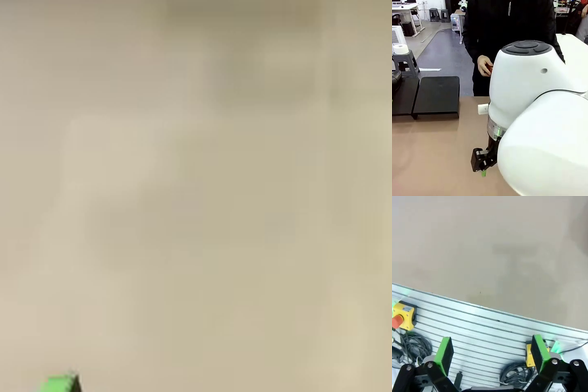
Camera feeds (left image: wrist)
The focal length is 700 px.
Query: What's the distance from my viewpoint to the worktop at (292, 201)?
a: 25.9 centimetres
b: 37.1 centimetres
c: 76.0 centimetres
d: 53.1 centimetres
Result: b
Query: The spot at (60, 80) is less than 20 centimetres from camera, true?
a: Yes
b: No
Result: b
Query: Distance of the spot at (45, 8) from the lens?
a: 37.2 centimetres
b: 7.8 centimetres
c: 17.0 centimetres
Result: a
